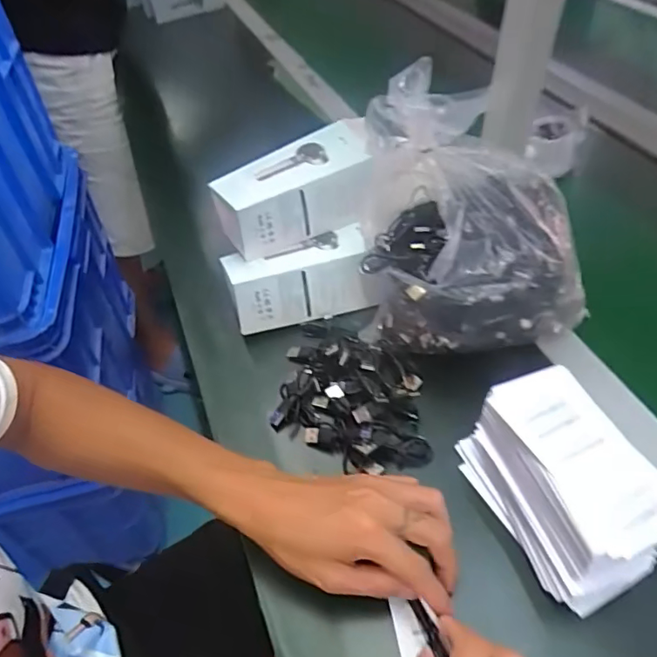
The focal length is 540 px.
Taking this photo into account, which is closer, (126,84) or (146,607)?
(146,607)

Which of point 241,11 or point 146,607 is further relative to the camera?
point 241,11

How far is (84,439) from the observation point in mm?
394

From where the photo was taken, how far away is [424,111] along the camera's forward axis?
0.403 metres

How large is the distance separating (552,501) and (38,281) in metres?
0.650

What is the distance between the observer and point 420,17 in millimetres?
1255

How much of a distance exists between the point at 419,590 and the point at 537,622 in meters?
0.121

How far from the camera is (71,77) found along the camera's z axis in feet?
3.268

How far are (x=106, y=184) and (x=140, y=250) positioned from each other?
0.532 feet

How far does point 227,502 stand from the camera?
1.182ft

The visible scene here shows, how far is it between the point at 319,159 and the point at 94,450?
335 millimetres

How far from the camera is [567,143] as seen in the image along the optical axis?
67.3cm

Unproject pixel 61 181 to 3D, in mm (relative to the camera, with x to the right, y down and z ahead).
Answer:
(-433, -238, 874)

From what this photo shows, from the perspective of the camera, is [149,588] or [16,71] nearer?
[149,588]

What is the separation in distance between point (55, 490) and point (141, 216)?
58.8 cm

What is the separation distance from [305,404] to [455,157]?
238mm

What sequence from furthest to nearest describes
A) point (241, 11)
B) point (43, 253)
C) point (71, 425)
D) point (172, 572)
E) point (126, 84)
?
1. point (241, 11)
2. point (126, 84)
3. point (43, 253)
4. point (172, 572)
5. point (71, 425)

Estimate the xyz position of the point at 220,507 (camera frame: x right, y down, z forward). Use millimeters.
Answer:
(-73, 121, 362)

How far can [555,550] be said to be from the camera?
333 mm

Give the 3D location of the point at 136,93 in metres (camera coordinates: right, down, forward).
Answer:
(-0.364, -0.445, 1.027)

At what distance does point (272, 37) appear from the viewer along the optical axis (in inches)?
45.72

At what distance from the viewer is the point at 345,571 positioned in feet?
1.093

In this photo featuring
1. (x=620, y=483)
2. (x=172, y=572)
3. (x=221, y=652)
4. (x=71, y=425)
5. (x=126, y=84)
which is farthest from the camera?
(x=126, y=84)
